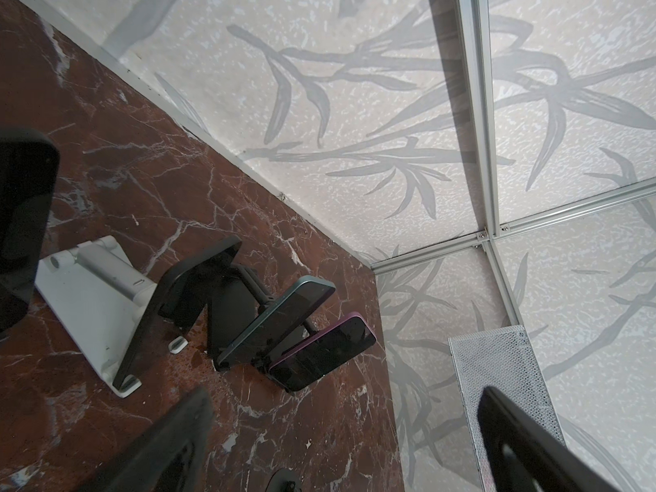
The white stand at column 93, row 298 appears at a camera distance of 24.5 cm.
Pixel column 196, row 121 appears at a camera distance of 44.3 cm.
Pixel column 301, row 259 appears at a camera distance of 56.6 cm.
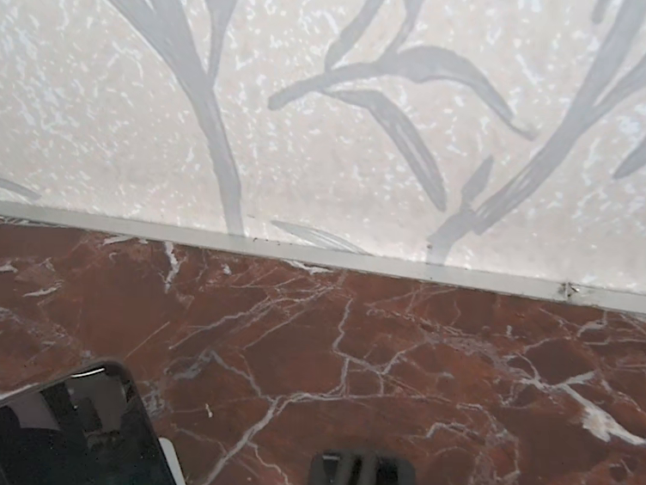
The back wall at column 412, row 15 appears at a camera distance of 41.7 cm.
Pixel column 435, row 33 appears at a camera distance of 41.9 cm.
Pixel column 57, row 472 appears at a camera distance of 28.8 cm.
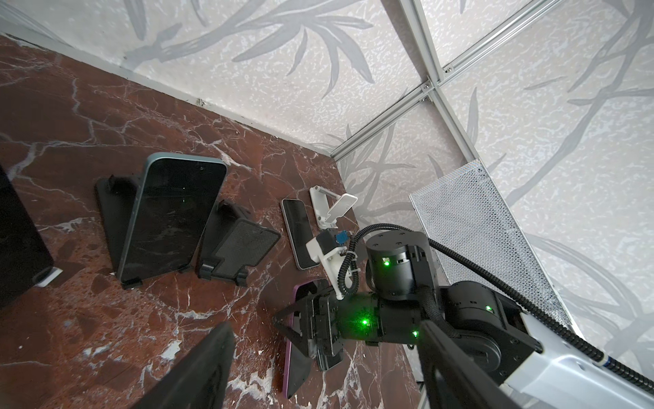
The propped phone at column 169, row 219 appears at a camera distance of 22.7 cm.
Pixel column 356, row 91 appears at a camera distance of 62.5 cm.
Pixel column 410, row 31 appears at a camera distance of 51.1 cm.
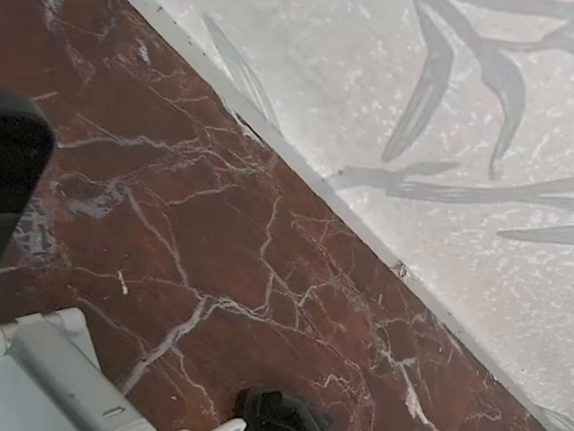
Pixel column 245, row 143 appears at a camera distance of 45.4 cm.
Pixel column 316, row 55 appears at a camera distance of 46.1 cm.
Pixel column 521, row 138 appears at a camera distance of 46.6 cm.
